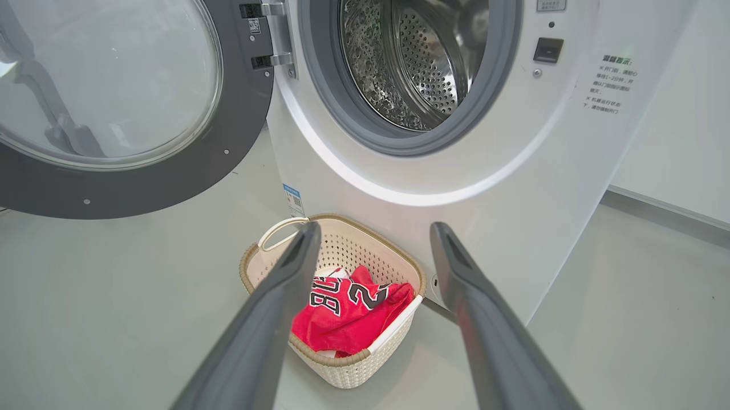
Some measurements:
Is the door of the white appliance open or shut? Open
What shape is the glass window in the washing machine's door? Round
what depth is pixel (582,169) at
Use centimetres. 28.4 centimeters
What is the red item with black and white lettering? It is a red sports jersey.
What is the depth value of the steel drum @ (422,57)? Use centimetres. 41.7 centimeters
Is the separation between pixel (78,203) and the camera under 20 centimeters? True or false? False
